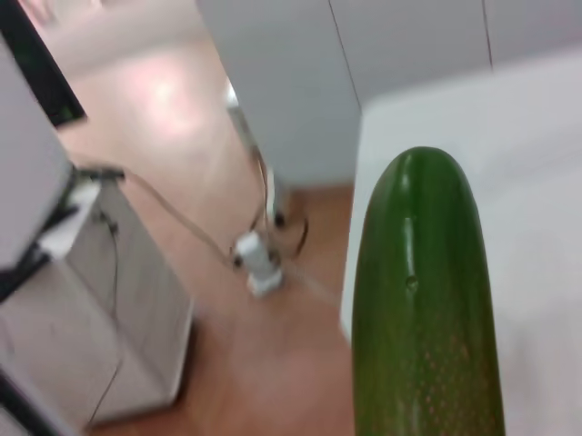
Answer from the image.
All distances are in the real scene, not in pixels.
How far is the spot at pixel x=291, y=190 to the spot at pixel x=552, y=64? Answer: approximately 130.8 cm
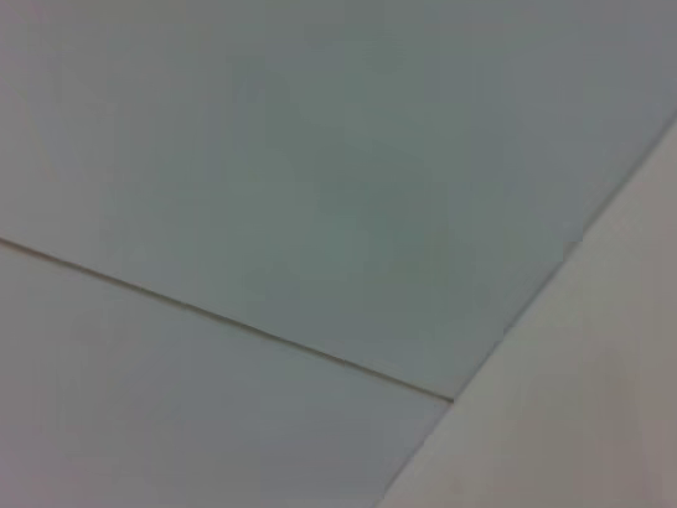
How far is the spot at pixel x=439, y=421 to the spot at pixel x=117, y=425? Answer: approximately 22.4 cm
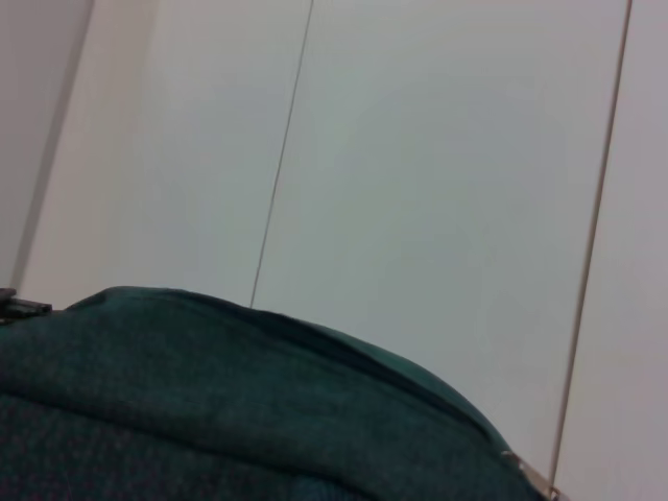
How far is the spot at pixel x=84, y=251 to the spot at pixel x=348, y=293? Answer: approximately 58.6 cm
